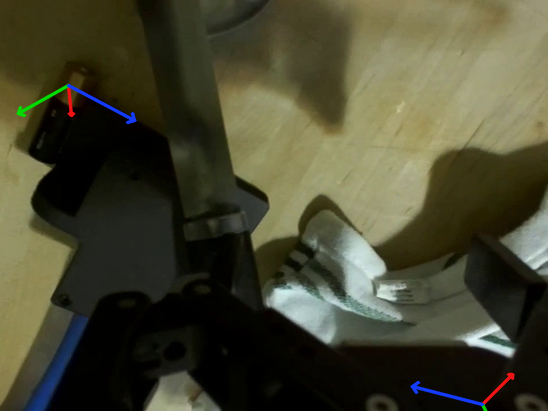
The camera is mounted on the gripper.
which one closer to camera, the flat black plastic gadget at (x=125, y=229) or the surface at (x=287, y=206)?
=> the flat black plastic gadget at (x=125, y=229)
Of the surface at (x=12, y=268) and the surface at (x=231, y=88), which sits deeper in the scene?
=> the surface at (x=12, y=268)
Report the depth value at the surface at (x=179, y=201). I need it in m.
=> 0.186 metres
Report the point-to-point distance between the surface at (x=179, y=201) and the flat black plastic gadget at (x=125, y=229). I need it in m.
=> 0.028 metres
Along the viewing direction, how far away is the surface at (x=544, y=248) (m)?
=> 0.193 metres
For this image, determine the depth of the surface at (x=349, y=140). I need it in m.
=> 0.219 metres
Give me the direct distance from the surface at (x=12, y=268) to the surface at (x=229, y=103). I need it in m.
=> 0.154 metres
